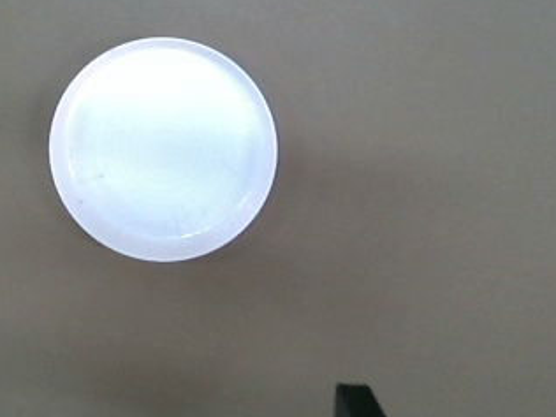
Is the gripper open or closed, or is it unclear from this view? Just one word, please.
Unclear
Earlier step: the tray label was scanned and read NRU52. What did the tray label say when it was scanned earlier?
It read NRU52.
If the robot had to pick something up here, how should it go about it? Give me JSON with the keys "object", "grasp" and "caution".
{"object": "pale round dish or lid", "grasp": "pinch it gently by the rim", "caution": "keep it level and avoid squeezing hard, as the smooth surface may slip"}
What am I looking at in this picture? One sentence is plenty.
A plain, pale round dish or lid sits on a grey-brown surface, with a small dark tip poking in at the bottom edge.
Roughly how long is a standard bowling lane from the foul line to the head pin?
It is 60 feet, or about 18.3 metres.
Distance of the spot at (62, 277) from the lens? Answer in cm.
About 57.8 cm from the camera.
